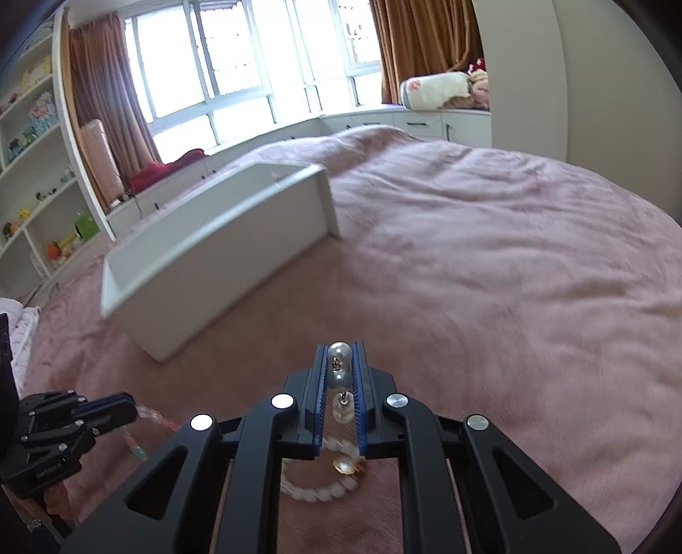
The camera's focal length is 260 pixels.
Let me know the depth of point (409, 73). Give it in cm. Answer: 151.7 cm
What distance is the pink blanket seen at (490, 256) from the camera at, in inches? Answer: 10.7 in
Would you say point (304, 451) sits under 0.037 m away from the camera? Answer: no
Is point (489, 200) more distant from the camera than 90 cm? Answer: no
